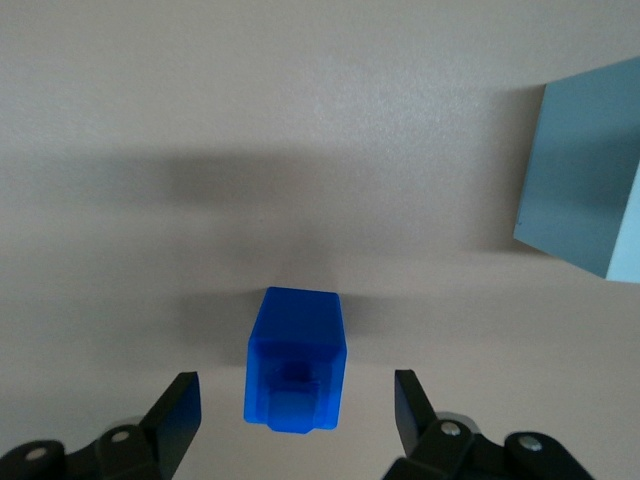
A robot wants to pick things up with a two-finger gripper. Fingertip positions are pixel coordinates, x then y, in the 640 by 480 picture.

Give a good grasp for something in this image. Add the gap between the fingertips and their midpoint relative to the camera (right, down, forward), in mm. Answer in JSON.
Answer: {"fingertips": [[227, 360], [362, 373]], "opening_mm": 69, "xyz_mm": [-15, 64, 195]}

